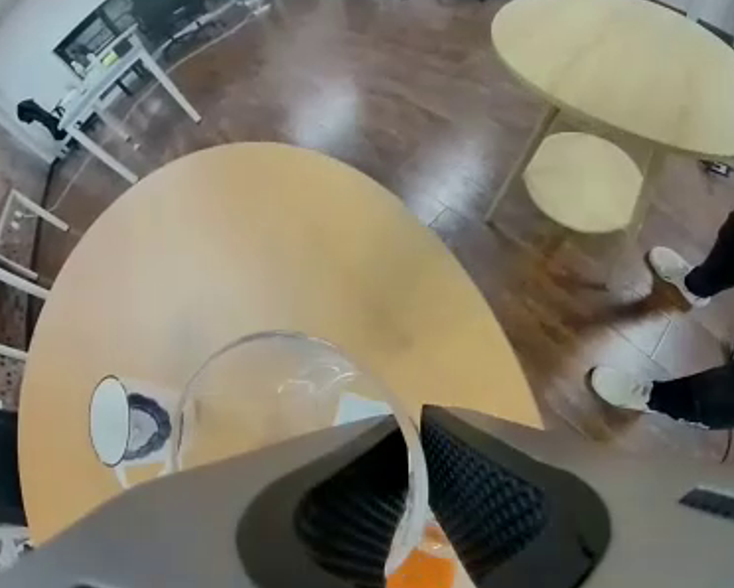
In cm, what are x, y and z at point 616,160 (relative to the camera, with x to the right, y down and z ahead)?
(76.7, -40.2, 66.9)

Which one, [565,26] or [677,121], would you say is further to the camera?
[565,26]

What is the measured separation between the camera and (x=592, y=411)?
29.29 inches

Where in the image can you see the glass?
[261,397]

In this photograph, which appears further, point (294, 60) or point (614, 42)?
point (294, 60)

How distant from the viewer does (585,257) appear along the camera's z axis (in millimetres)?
879

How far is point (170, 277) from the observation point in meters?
0.377

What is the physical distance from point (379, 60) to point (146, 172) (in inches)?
77.02

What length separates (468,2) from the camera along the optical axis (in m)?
1.616

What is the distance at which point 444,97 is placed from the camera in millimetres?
1313

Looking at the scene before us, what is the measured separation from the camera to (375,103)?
144.8 centimetres

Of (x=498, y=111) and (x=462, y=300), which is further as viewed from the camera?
(x=498, y=111)

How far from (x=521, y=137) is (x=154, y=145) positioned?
282.2 cm

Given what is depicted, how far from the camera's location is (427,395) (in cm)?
23.6

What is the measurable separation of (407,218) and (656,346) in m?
1.037

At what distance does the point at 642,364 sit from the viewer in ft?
2.381

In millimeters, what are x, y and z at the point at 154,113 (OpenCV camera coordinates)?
(-2258, -1751, 2476)

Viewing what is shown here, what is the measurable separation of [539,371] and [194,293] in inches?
36.38
